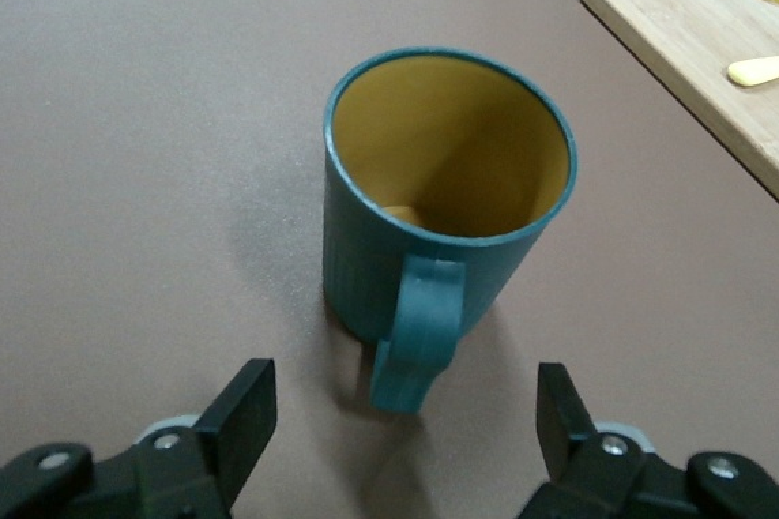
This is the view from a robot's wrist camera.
Q1. Give me the depth of the handle @ column 416, row 354. (in mm)
A1. approximately 142 mm

Q2. open gripper how much for the handle @ column 416, row 354, in mm?
A2. approximately 18 mm

